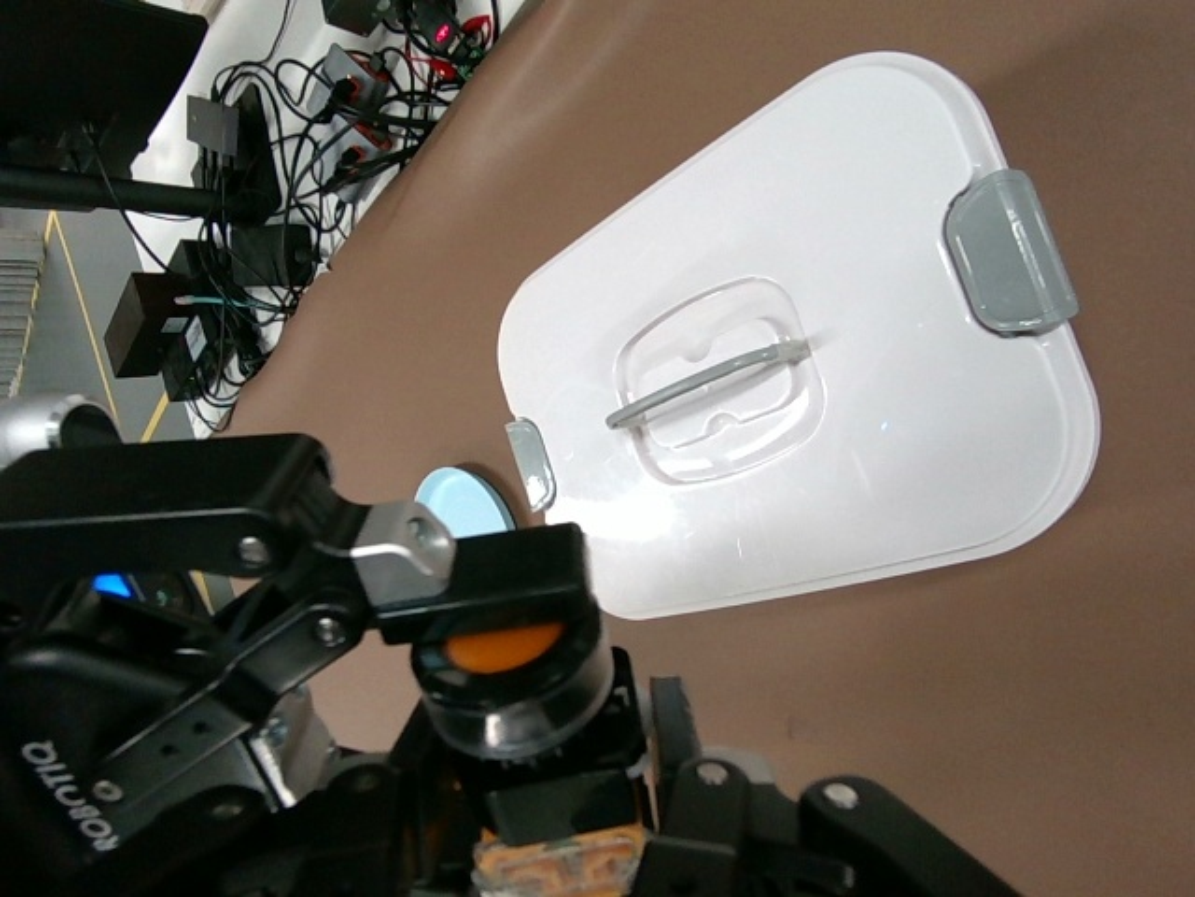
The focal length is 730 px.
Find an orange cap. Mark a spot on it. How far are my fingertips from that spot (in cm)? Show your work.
Where the fingertips would meet: at (554, 714), depth ≈ 16.4 cm
Orange cap: at (495, 649), depth ≈ 12.7 cm
Ahead = object depth − fingertip depth = 12.7 − 16.4 = -3.7 cm
Right of the fingertips ≈ -0.8 cm
Down from the fingertips ≈ -2.5 cm
Total distance = √(ahead² + right² + down²) = √((-3.7)² + (-0.8)² + (-2.5)²) = 4.5 cm
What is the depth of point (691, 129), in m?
0.556
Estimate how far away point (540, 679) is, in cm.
12.0
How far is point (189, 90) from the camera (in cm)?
113.1
